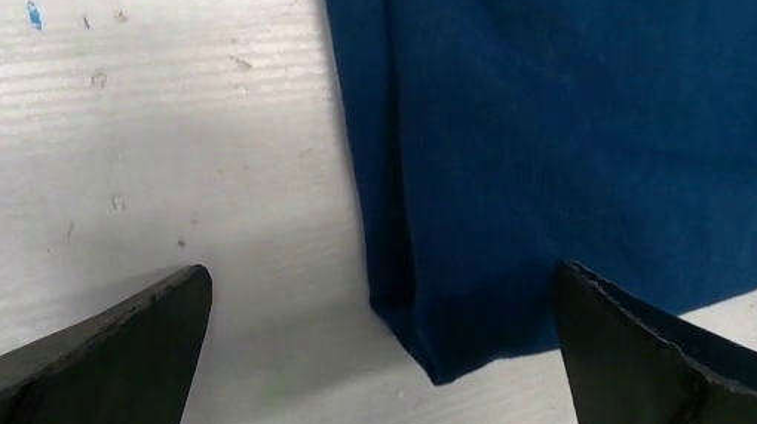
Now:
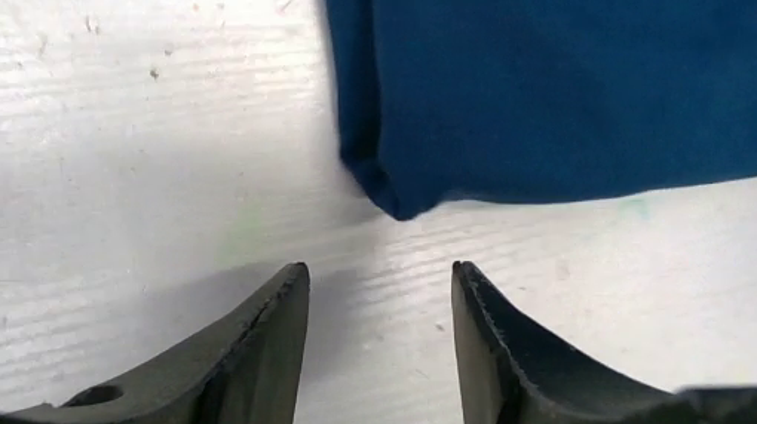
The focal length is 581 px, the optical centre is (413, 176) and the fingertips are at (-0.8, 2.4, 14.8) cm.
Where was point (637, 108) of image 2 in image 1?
[676, 240]
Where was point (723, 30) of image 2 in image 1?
out of view
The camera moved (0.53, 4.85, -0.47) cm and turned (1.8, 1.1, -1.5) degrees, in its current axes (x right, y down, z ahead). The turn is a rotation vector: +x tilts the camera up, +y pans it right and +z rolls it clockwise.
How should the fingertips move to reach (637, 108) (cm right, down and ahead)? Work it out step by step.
In image 1: (676, 240)
Lens distortion: small
Corrected for the turn = (676, 240) rotated by (-1.8, -1.1, 1.5) degrees = (662, 265)
Disparity in y = 265 - 108 = 157 px
Pixels from centre = 265 - 176 = 89 px
Depth = (focal length * move down - pixels from centre * move ahead) / disparity = (581 * 4.85 - 89 * (-0.47)) / 157 = (2817.85 - (-41.83)) / 157 = 2859.68 / 157 = 18.2 cm
Right of the camera = (x - centre x) * depth / focal length = (637 - 413) * 18.2 / 581 = 7.0 cm
Down from the camera = (y - centre y) * depth / focal length = (108 - 176) * 18.2 / 581 = -2.1 cm
From the fingertips = (right, down, depth) - fingertips = (7.0, -2.1, 18.2) - (-0.8, 2.4, 14.8) = (7.8, -4.5, 3.4) cm
Would closing now pinch that exact spot? no
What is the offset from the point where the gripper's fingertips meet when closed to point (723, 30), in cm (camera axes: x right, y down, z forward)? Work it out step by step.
In image 1: out of view, so can't triangulate
Depth ~ 20.1 cm
Right of the camera ~ 10.9 cm
Down from the camera ~ -5.1 cm
From the fingertips = (right, down, depth) - fingertips = (10.9, -5.1, 20.1) - (-0.8, 2.4, 14.8) = (11.7, -7.5, 5.3) cm
Would closing now pinch that exact spot? no
